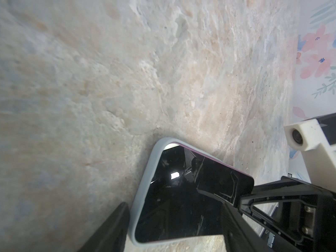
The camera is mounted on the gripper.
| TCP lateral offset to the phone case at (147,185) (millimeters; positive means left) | 19 |
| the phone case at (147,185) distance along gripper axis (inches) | 0.4 |
